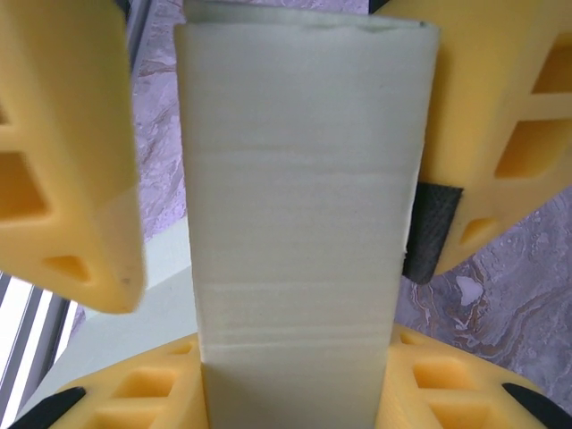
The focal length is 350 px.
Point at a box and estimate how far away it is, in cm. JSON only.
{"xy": [300, 206], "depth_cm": 5.9}
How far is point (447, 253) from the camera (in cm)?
6.3
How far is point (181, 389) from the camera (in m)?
0.064
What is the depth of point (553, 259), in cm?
25.9
